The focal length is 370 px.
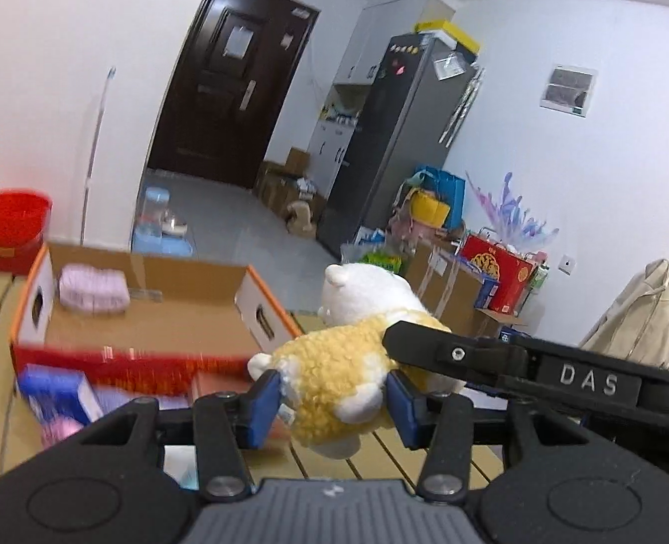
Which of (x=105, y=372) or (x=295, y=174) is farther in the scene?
(x=295, y=174)

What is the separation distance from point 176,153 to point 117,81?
7.913ft

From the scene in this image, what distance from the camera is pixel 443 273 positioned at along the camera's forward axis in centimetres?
171.2

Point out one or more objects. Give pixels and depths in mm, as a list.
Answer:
- folded lilac knitted cloth (93,288): 411 mm
- fluffy yellow-and-white plush sheep (339,376): 145 mm
- blue-and-white packet (60,391): 225 mm

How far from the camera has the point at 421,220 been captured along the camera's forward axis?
7.502 feet

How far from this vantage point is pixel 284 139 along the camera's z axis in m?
3.794

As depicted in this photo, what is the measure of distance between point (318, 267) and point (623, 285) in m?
1.824

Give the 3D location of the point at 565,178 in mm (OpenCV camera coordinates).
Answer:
(1298, -541, 1763)

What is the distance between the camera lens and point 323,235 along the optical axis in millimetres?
2893

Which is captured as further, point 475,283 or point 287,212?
point 287,212

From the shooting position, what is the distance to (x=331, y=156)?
3.472 m

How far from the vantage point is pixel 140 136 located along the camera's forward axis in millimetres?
1285

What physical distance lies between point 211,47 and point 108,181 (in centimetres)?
251.4

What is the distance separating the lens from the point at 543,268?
5.524 feet

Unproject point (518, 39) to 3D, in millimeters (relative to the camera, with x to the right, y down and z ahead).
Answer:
(1299, -1665, 2032)

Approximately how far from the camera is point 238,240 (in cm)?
236.6

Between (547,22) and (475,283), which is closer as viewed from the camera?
(475,283)

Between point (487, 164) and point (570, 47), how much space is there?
1.040 m
